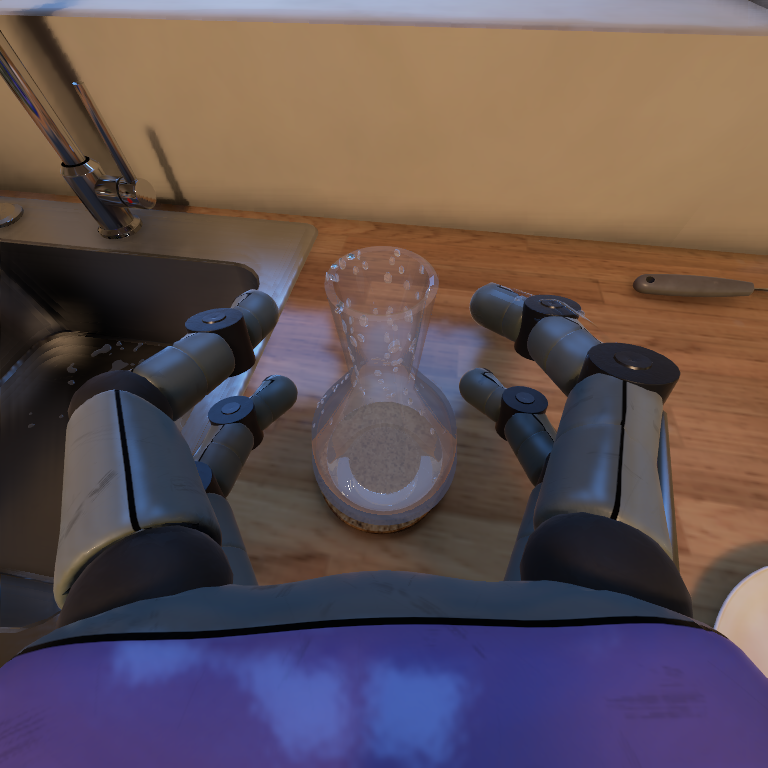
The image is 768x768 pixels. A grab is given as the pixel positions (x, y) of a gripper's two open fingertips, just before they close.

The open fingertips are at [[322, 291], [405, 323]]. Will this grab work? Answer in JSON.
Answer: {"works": true}

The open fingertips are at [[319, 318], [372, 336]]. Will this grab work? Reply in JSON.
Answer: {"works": true}

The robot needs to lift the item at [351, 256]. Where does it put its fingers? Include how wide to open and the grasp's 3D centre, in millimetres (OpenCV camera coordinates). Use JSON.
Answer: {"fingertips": [[324, 309], [378, 331]], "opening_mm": 28, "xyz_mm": [-15, -28, 148]}

